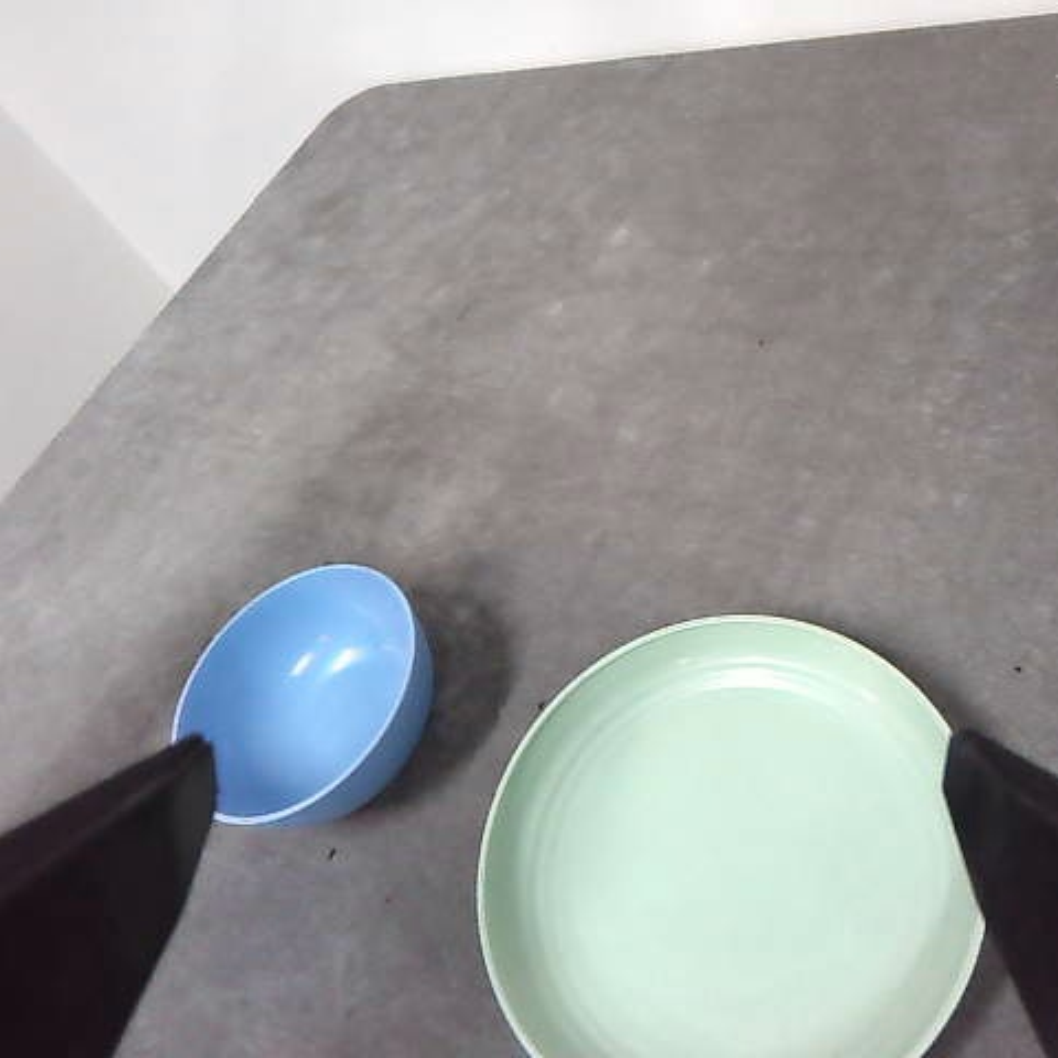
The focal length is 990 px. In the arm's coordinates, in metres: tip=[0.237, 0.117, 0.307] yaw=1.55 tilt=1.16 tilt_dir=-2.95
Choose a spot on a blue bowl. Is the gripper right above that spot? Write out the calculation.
Blue bowl: pixel (309, 693)
Going straight down, the gripper lands: below the picture
Offset right in the picture ≈ -0.273 m
Offset up in the picture ≈ 0.227 m
Picture right, in the arm's axes = (cos(yaw), sin(yaw)) = (cos(1.55), sin(1.55)) = (0.021, 1.000)
Picture up, in the arm's axes = (-sin(yaw), cos(yaw)) = (-1.000, 0.021)
Move = offset right × picture right + offset up × picture up = -0.273 × (0.021, 1.000) + 0.227 × (-1.000, 0.021) = (-0.233, -0.268) m
Target = tip + move = (0.237, 0.117) + (-0.233, -0.268) = (0.004, -0.151) m
Length of the move = √((-0.233)² + (-0.268)²) = 0.355 m
Lined up (within 0.02 m)? 0.355 ≥ 0.02, so no
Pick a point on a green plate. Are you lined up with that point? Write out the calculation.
Green plate: pixel (721, 869)
Going straight down, the gripper lands: below the picture
Offset right in the picture ≈ -0.064 m
Offset up in the picture ≈ 0.105 m
Picture right, in the arm's axes = (cos(yaw), sin(yaw)) = (cos(1.55), sin(1.55)) = (0.021, 1.000)
Picture up, in the arm's axes = (-sin(yaw), cos(yaw)) = (-1.000, 0.021)
Move = offset right × picture right + offset up × picture up = -0.064 × (0.021, 1.000) + 0.105 × (-1.000, 0.021) = (-0.106, -0.062) m
Target = tip + move = (0.237, 0.117) + (-0.106, -0.062) = (0.131, 0.055) m
Length of the move = √((-0.106)² + (-0.062)²) = 0.123 m
Lined up (within 0.02 m)? 0.123 ≥ 0.02, so no
